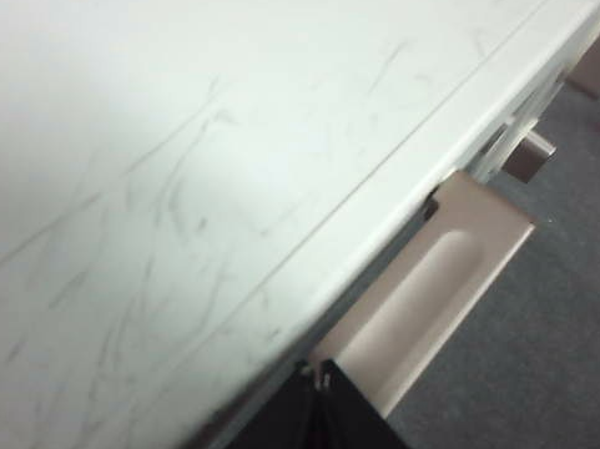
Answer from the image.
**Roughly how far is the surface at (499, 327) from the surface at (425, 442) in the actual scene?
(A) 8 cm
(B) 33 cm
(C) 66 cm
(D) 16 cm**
A

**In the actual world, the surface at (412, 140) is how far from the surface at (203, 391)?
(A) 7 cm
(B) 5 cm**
A

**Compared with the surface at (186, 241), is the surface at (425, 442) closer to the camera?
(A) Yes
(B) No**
B

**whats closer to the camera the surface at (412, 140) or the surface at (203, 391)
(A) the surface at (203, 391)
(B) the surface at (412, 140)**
A

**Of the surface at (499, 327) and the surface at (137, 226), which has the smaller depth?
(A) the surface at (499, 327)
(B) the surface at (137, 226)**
B

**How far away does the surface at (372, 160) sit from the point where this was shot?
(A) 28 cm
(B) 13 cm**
B

